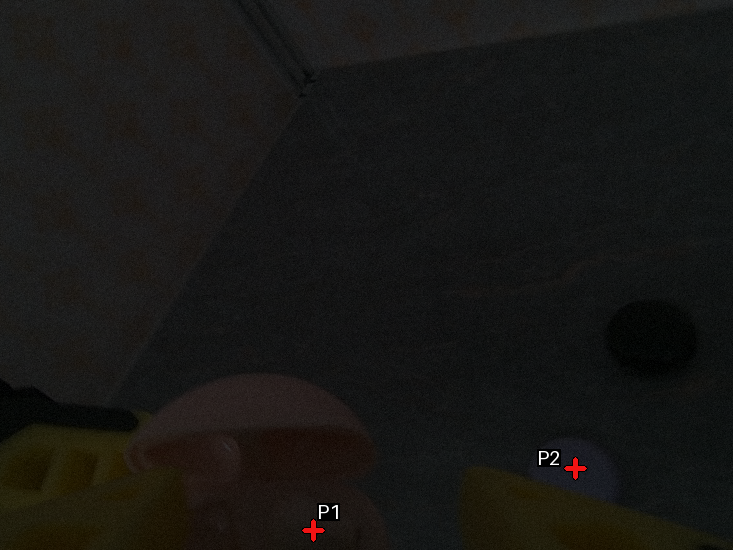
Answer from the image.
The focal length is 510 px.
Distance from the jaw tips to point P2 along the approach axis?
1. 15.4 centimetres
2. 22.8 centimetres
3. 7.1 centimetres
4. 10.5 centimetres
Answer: 1
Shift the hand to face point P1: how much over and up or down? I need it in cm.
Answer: Left by 0.2 centimetres, down by 0.2 centimetres.
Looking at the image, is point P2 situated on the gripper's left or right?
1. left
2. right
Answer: 2
